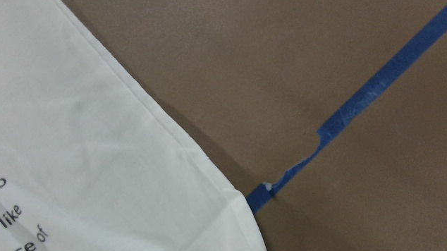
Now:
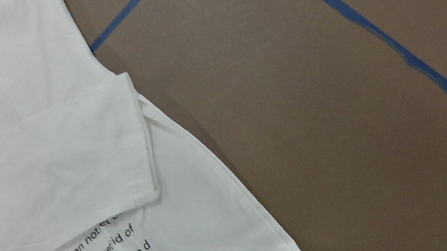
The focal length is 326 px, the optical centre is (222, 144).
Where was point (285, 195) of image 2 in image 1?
[131, 28]
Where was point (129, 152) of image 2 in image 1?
out of view
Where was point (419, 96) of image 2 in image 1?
out of view
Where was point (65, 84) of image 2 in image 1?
out of view
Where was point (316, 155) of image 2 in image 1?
out of view
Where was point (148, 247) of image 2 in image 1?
out of view
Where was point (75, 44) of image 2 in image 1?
out of view
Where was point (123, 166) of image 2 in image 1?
out of view
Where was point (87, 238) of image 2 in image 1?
out of view
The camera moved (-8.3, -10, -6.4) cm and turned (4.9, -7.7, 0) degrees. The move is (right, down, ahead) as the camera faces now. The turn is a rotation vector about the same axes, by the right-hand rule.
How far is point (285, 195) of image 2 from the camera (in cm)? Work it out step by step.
In image 1: (131, 28)
Lens distortion: small
With the camera's turn undone = (131, 28) rotated by (-4.9, 7.7, 0) degrees = (179, 61)
Shift in y = 61 − 195 = -134 px
Pixels from centre = 61 − 144 = -83 px
Depth = (focal length × move down − pixels from centre × move ahead) ÷ shift = (326 × (-10) − (-83) × (-6.4)) ÷ (-134) = (-3260 − 531.2) ÷ (-134) = -3791.2 ÷ (-134) = 28.3 cm
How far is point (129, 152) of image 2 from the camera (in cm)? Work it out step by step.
In image 1: out of view, so can't triangulate
Depth by eye ≈ 32.8 cm
